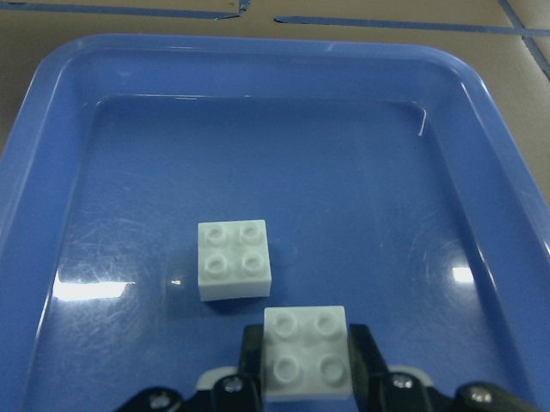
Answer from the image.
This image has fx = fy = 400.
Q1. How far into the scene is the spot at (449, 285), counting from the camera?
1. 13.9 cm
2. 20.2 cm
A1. 2. 20.2 cm

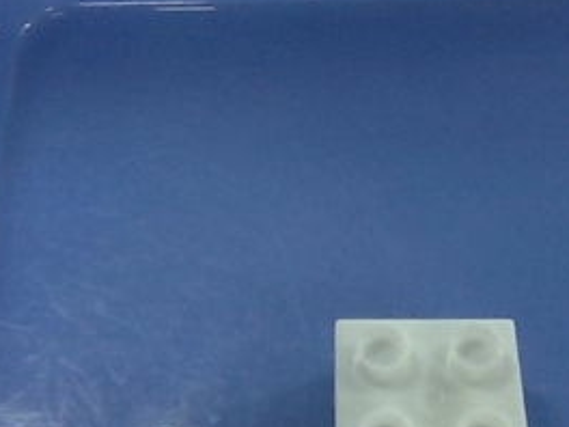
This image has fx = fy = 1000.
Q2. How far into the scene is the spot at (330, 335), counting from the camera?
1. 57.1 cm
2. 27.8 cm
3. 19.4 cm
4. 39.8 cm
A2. 3. 19.4 cm

